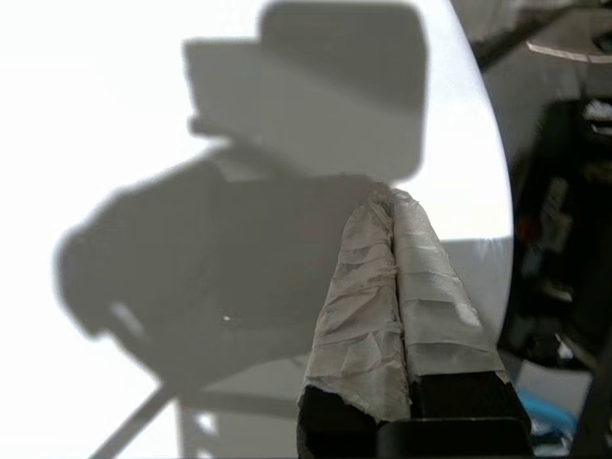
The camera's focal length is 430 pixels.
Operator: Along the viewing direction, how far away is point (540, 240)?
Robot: 43.7 cm
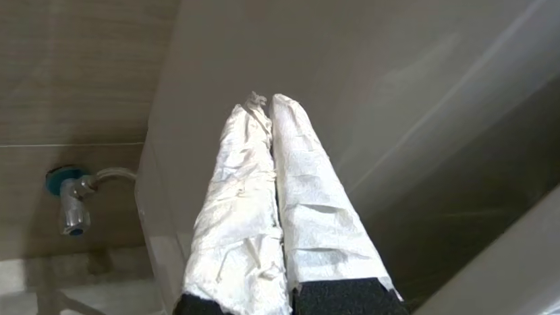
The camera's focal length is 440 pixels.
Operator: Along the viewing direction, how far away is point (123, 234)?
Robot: 65.2 cm
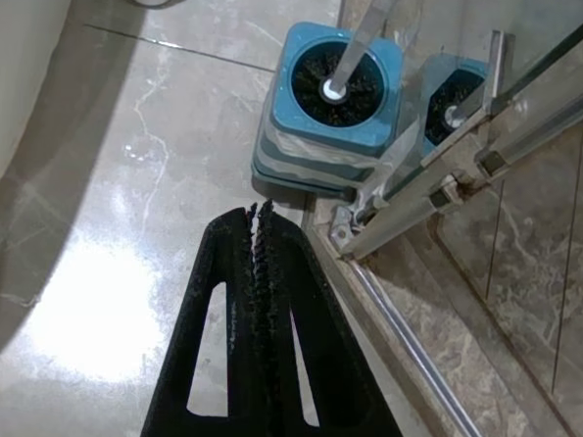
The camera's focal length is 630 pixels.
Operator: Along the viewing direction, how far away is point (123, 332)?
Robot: 57.8 cm
